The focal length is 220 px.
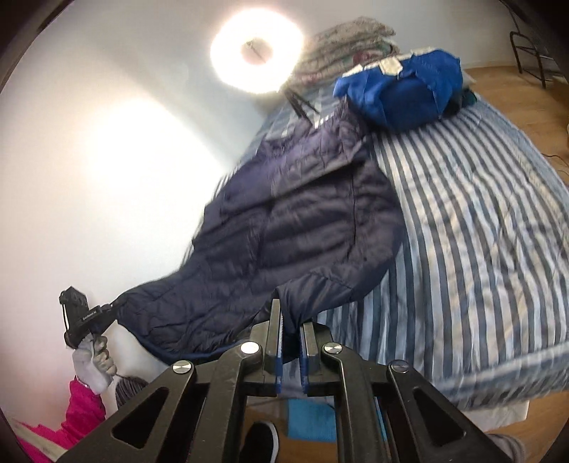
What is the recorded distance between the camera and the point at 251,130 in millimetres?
1071

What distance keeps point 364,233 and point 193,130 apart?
32.97 inches

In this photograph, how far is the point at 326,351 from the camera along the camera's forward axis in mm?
74

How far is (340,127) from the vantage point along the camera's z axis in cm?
44.3

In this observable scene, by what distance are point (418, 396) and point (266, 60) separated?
2.763 ft

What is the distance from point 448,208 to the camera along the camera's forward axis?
8.97 inches

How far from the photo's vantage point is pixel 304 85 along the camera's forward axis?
1.04 m

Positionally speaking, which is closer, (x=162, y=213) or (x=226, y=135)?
(x=162, y=213)

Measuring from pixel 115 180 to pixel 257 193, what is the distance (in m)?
0.47

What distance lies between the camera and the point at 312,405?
1.292ft

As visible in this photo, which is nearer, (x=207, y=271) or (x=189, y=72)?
(x=207, y=271)

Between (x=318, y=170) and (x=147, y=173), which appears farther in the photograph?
(x=147, y=173)

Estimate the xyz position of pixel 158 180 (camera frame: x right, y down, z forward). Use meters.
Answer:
(-0.433, -0.228, 0.626)

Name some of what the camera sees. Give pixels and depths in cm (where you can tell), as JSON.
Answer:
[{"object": "pink garment", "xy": [82, 409]}, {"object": "ring light", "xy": [256, 53]}, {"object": "bright blue garment", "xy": [402, 95], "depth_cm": 30.3}, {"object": "jacket", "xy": [302, 228], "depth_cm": 36.2}]

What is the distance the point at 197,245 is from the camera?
0.58m

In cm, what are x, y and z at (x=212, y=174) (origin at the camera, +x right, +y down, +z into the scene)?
(-29.9, -29.7, 82.4)

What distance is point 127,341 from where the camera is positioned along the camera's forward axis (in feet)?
1.52

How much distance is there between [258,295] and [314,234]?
13.0cm
